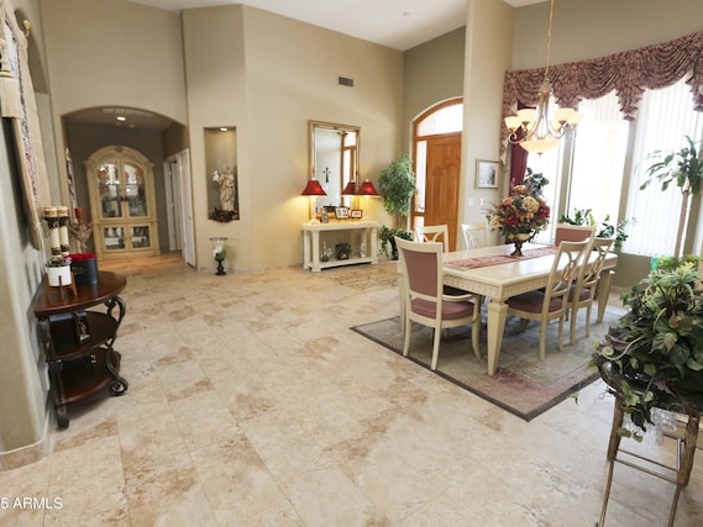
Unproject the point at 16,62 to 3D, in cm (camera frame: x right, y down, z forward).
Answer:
(-213, -129, 255)

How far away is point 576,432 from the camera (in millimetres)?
2217

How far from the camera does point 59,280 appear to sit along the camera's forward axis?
7.75ft

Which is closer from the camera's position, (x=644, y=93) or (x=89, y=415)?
(x=89, y=415)

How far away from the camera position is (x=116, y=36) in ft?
18.3

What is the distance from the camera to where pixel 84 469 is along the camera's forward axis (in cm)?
201

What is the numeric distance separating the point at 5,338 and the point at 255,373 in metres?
1.50

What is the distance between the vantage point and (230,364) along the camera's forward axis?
316 cm

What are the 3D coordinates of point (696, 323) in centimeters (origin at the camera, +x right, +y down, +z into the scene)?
(120, 21, 128)

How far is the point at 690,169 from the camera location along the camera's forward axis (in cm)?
397

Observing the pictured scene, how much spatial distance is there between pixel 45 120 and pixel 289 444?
495 centimetres

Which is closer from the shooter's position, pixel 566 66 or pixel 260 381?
pixel 260 381

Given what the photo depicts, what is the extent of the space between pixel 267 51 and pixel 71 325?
5.05 meters

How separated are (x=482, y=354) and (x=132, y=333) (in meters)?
3.31

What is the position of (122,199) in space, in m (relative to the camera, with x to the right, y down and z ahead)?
(-4.57, -1.29, 7.91)

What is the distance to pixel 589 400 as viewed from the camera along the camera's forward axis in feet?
8.50

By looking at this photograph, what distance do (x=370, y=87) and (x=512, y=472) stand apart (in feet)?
22.7

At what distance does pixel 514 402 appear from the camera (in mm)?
2501

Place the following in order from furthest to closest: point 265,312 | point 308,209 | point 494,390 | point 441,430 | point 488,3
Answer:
point 308,209
point 488,3
point 265,312
point 494,390
point 441,430

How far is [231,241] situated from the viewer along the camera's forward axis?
254 inches

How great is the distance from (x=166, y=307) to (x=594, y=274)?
463 cm

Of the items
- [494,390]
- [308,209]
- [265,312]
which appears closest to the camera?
[494,390]
